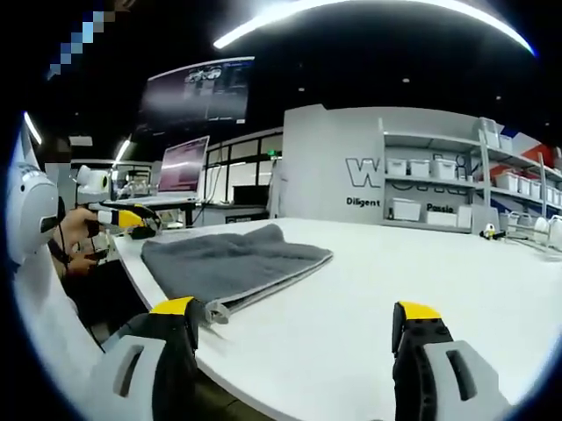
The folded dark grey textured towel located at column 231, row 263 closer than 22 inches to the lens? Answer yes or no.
yes
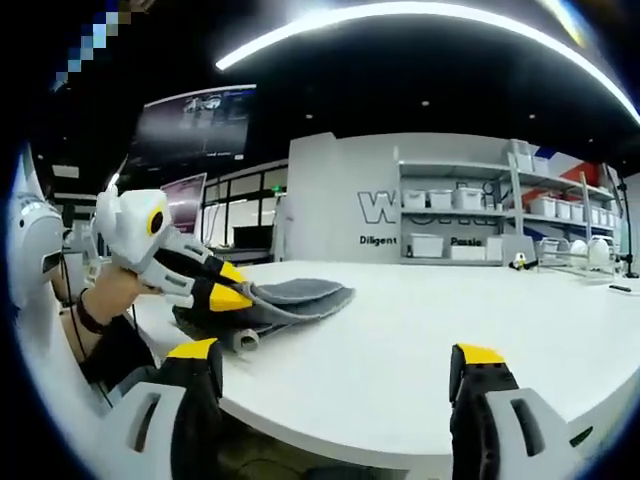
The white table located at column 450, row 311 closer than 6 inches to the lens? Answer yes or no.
no
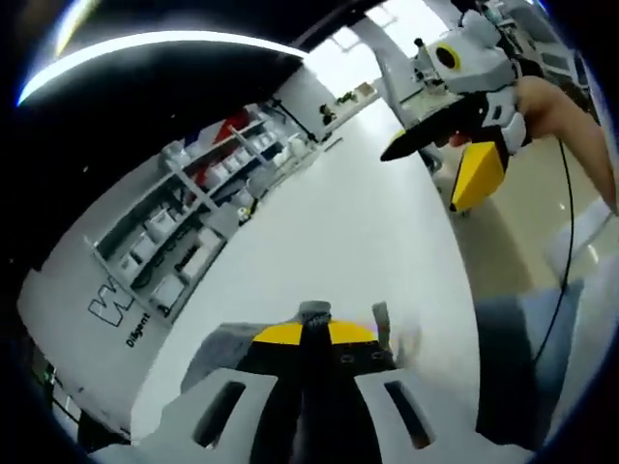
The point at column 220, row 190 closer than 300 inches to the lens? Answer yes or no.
yes
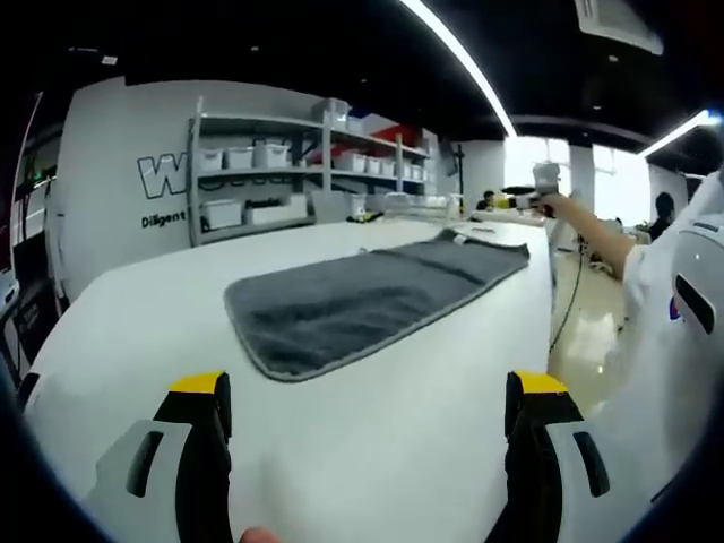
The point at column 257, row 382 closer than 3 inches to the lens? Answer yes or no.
no
